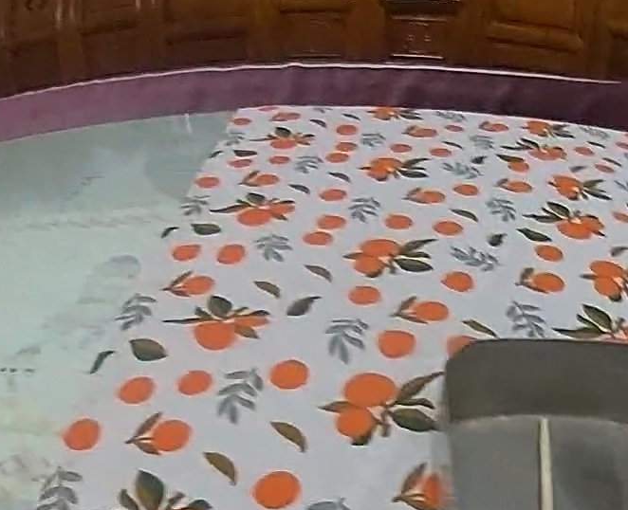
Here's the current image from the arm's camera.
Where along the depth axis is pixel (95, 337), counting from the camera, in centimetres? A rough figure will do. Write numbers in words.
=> Thirty-six centimetres
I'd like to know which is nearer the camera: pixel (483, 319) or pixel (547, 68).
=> Pixel (483, 319)
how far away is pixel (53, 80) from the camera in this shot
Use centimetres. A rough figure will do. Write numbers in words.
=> One hundred thirty-four centimetres
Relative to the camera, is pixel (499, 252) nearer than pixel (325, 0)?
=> Yes
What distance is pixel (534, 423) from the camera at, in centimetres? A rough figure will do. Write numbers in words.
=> Twenty-seven centimetres
